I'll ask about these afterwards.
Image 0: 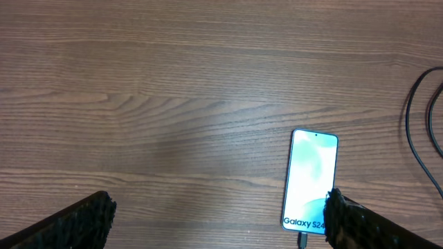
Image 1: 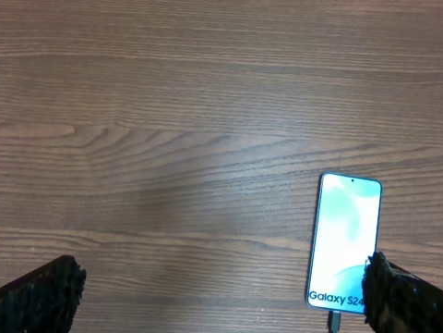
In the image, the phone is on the right.
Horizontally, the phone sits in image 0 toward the right.
